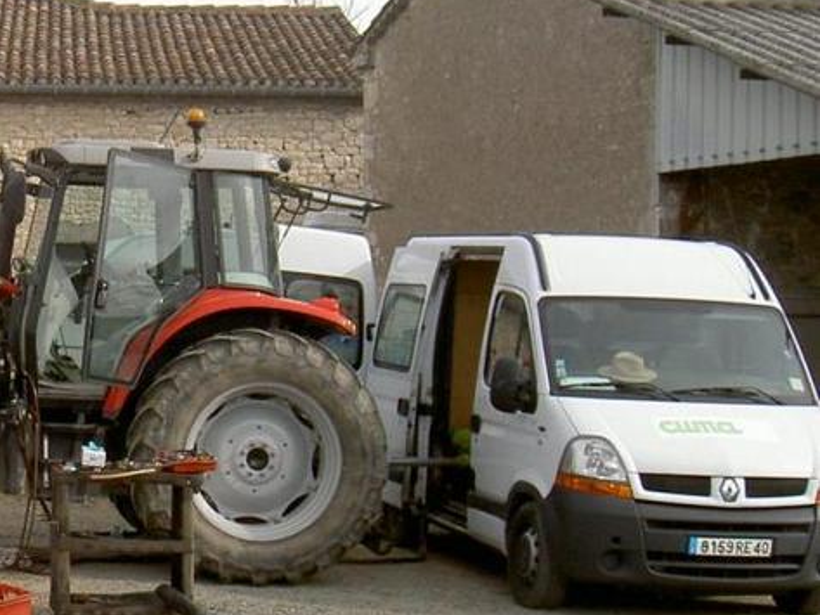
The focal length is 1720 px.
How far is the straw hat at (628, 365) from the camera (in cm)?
932.0
